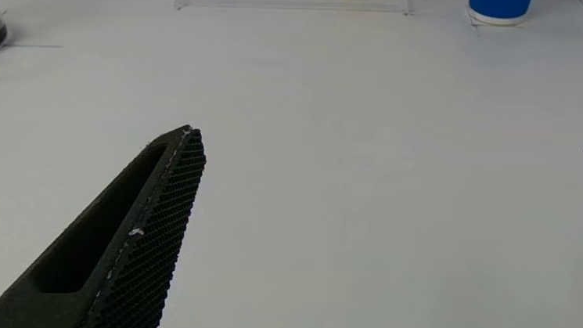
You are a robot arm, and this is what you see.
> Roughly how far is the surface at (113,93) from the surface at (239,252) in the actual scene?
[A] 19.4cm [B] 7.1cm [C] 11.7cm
[A] 19.4cm
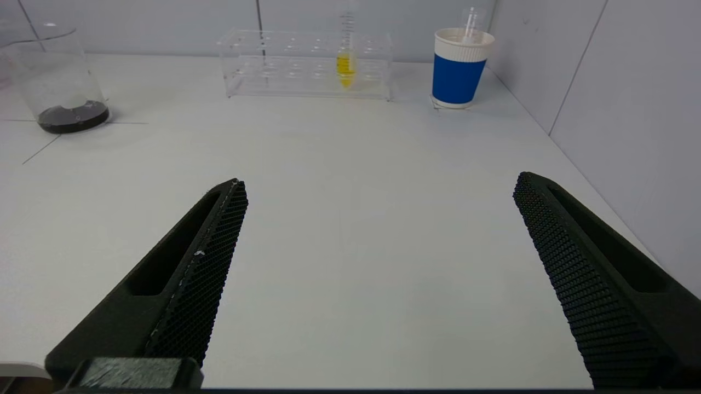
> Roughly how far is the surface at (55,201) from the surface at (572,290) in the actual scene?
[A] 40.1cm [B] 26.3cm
[A] 40.1cm
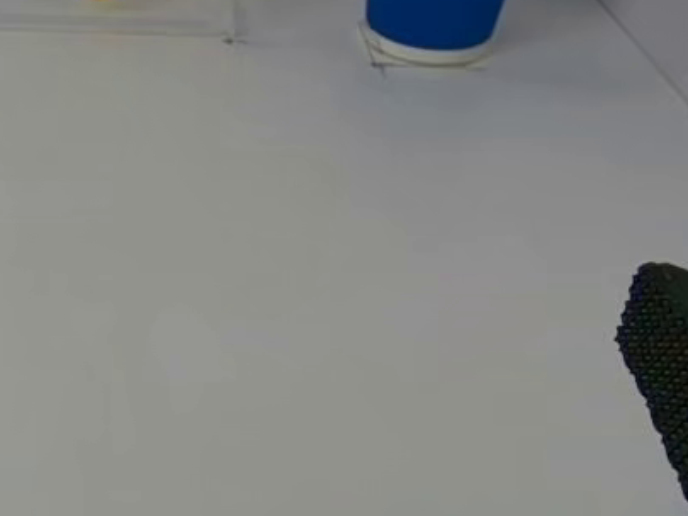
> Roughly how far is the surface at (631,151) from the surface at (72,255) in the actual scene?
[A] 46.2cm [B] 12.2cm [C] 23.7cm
[C] 23.7cm
